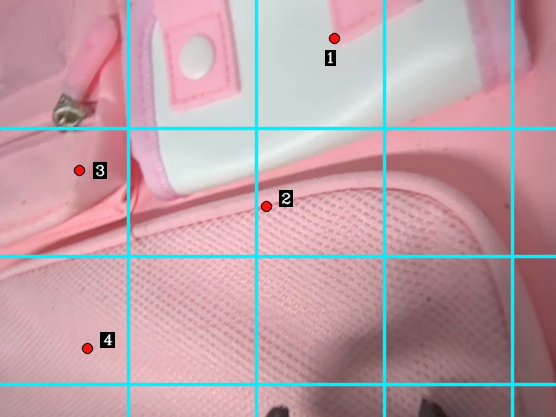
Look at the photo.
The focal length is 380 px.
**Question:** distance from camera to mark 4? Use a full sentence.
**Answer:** From the viewpoint of this photo, mark 4 is 146 millimetres away.

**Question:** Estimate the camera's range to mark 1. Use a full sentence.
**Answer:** The range from the camera to mark 1 is 100 millimetres.

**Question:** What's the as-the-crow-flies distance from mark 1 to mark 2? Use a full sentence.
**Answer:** The distance of mark 1 from mark 2 is about 46 millimetres.

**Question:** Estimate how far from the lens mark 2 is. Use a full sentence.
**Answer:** The distance between the lens and mark 2 is 114 millimetres.

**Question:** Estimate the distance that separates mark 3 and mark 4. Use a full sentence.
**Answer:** The distance from mark 3 to mark 4 is 56 millimetres.

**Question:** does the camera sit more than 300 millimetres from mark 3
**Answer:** nope

